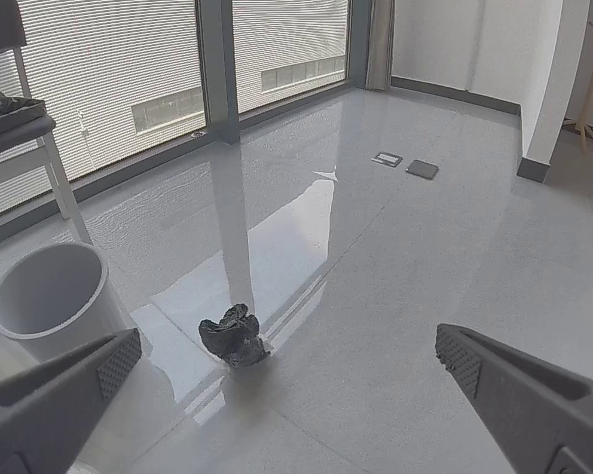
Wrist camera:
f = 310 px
Length of the straight line joining the surface at (538, 32) and the surface at (141, 179)?
~276.2 cm
How much more depth does the surface at (538, 32) have than the surface at (363, 246)?
~68.0 cm
Depth estimate for the surface at (141, 179), please.
~118.7 cm
